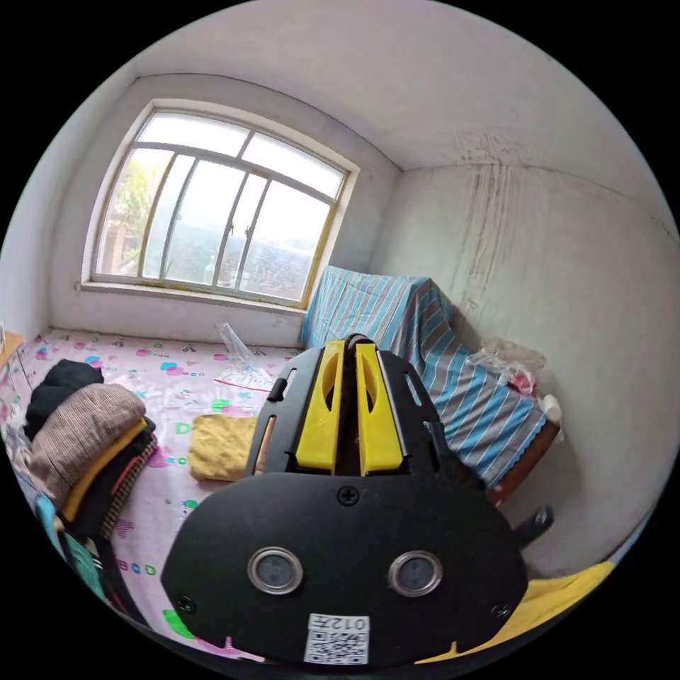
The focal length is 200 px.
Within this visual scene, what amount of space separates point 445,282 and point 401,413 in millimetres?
2089

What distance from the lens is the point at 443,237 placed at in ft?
5.814

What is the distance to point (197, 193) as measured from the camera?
1346mm

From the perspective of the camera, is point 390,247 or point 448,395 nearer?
point 448,395

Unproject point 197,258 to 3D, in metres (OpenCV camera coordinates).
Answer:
(-1.492, -0.901, 1.618)

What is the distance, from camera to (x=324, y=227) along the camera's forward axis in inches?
88.21

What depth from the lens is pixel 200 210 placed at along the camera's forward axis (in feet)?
4.767

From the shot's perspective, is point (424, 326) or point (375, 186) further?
point (375, 186)

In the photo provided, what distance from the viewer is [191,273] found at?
5.358ft

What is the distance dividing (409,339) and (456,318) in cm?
76.8

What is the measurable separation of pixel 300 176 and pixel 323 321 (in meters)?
1.804

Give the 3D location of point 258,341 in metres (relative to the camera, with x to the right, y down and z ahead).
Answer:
(-0.914, -0.051, 2.089)

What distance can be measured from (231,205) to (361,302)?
1732 millimetres

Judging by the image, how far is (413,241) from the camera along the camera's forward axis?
6.739ft

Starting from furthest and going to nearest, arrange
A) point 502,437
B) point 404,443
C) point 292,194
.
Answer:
1. point 292,194
2. point 502,437
3. point 404,443

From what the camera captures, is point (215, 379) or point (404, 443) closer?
point (404, 443)

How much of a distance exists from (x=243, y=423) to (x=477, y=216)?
2.628 m

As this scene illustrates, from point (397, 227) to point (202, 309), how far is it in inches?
95.24

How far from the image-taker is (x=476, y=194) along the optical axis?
56.12 inches

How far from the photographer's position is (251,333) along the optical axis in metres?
2.010

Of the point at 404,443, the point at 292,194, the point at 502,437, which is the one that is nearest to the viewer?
the point at 404,443

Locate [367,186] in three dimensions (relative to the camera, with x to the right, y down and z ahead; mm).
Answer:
(332, -2025, 2058)

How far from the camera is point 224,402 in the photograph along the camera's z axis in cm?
120.5
